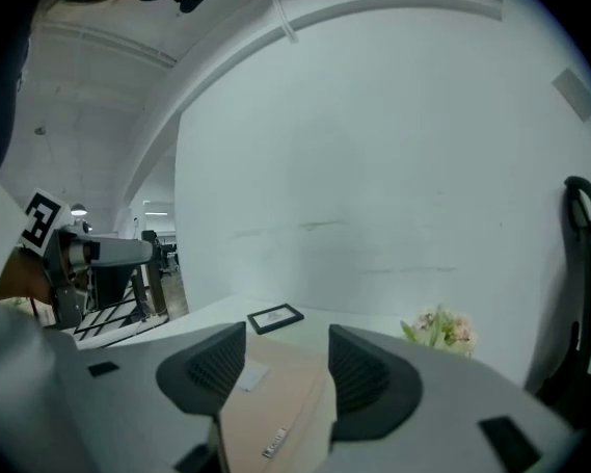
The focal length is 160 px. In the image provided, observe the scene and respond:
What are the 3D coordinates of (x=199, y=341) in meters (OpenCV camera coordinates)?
(-0.045, 0.050, 0.058)

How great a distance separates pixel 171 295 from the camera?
8.617ft

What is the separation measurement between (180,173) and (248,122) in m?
0.645

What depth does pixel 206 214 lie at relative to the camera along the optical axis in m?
0.752

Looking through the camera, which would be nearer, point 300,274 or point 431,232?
point 431,232

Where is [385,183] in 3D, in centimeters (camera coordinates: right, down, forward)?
(25.4, -15.0, 40.2)

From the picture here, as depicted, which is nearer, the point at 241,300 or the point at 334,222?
the point at 334,222

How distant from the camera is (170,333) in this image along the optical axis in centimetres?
35.3

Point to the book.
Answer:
(273, 406)

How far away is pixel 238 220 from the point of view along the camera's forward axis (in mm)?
647

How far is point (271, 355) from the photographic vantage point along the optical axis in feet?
0.753

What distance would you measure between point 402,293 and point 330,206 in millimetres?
331

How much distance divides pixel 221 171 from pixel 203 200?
0.201 m

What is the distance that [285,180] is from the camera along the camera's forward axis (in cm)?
54.0

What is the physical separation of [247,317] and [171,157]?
4.714m

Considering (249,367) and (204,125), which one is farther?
(204,125)

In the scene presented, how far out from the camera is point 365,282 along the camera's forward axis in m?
0.432

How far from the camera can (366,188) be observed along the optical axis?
426 millimetres
